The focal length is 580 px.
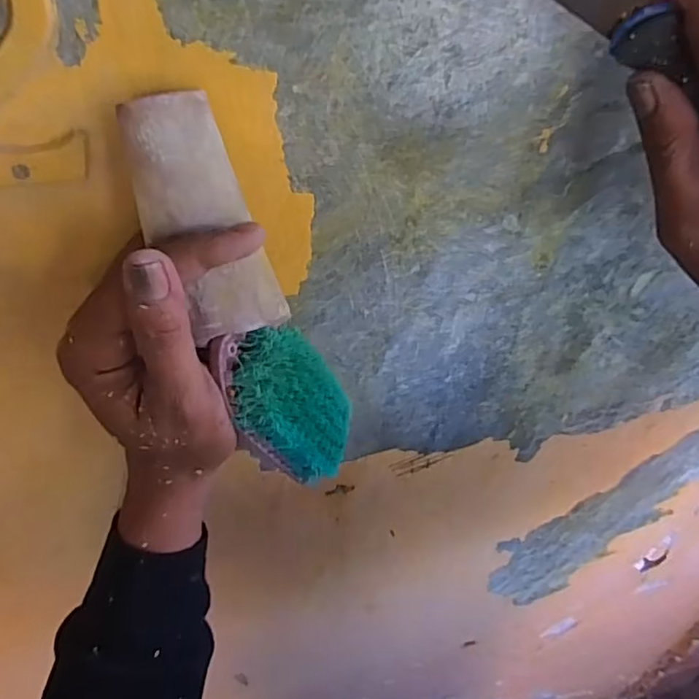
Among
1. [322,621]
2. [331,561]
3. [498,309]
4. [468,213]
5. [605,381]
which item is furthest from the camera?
[322,621]

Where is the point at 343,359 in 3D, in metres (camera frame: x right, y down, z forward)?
(-0.004, 0.006, 0.366)

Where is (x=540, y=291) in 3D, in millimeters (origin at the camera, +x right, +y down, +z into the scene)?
(118, -36, 362)

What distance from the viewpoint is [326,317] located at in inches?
13.43

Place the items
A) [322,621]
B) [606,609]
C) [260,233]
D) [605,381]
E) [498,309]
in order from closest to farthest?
1. [260,233]
2. [498,309]
3. [605,381]
4. [322,621]
5. [606,609]

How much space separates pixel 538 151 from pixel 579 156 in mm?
26

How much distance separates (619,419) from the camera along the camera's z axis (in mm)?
472

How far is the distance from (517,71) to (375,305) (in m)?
0.14

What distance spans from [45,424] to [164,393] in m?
0.16

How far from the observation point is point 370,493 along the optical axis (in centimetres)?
46.7

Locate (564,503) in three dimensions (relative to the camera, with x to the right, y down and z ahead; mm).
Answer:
(202, 145, 550)

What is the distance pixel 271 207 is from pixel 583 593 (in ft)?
2.10

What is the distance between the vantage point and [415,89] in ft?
0.87

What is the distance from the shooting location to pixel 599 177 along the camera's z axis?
1.038ft

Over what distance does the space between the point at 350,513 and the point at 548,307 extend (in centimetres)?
23.1

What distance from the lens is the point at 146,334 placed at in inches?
8.97

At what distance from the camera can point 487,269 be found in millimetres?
343

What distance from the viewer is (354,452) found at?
430mm

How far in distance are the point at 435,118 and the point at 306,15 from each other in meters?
0.07

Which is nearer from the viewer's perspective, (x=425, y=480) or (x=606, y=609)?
(x=425, y=480)

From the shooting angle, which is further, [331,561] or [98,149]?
[331,561]

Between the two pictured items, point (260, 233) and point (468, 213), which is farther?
point (468, 213)

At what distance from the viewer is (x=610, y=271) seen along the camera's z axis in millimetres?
362
